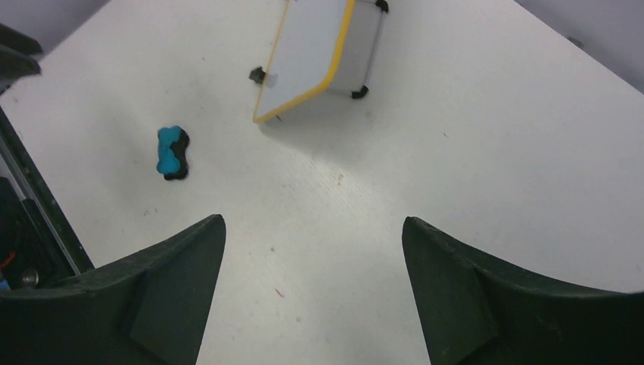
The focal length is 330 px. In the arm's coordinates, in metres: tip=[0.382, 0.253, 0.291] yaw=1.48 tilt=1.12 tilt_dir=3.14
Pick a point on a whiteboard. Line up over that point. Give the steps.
Whiteboard: at (314, 26)
Going straight down, the gripper lands at: (354, 247)
Gap right in the picture: about -0.030 m
Gap up in the picture: about 0.225 m
Picture right, in the arm's axes = (cos(yaw), sin(yaw)) = (cos(1.48), sin(1.48)) = (0.091, 0.996)
Picture up, in the arm's axes = (-sin(yaw), cos(yaw)) = (-0.996, 0.091)
Move = gap right * picture right + gap up * picture up = -0.030 * (0.091, 0.996) + 0.225 * (-0.996, 0.091) = (-0.227, -0.009) m
Goal = tip + move = (0.382, 0.253) + (-0.227, -0.009) = (0.155, 0.244) m
Distance to move = sqrt((-0.227)^2 + (-0.009)^2) = 0.227 m
Already lined up (within 0.02 m)? 0.227 >= 0.02, so no
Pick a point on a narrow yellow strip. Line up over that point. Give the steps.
Narrow yellow strip: at (320, 87)
Going straight down, the gripper lands at: (354, 247)
Gap right in the picture: about -0.015 m
Gap up in the picture: about 0.132 m
Picture right, in the arm's axes = (cos(yaw), sin(yaw)) = (cos(1.48), sin(1.48)) = (0.091, 0.996)
Picture up, in the arm's axes = (-sin(yaw), cos(yaw)) = (-0.996, 0.091)
Move = gap right * picture right + gap up * picture up = -0.015 * (0.091, 0.996) + 0.132 * (-0.996, 0.091) = (-0.133, -0.003) m
Goal = tip + move = (0.382, 0.253) + (-0.133, -0.003) = (0.249, 0.250) m
Distance to move = sqrt((-0.133)^2 + (-0.003)^2) = 0.133 m
Already lined up (within 0.02 m)? 0.133 >= 0.02, so no
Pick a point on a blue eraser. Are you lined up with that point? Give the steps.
Blue eraser: at (173, 136)
Going straight down, the gripper lands at: (354, 247)
Gap right in the picture: about -0.254 m
Gap up in the picture: about 0.156 m
Picture right, in the arm's axes = (cos(yaw), sin(yaw)) = (cos(1.48), sin(1.48)) = (0.091, 0.996)
Picture up, in the arm's axes = (-sin(yaw), cos(yaw)) = (-0.996, 0.091)
Move = gap right * picture right + gap up * picture up = -0.254 * (0.091, 0.996) + 0.156 * (-0.996, 0.091) = (-0.178, -0.239) m
Goal = tip + move = (0.382, 0.253) + (-0.178, -0.239) = (0.204, 0.014) m
Distance to move = sqrt((-0.178)^2 + (-0.239)^2) = 0.298 m
Lined up (within 0.02 m)? 0.298 >= 0.02, so no
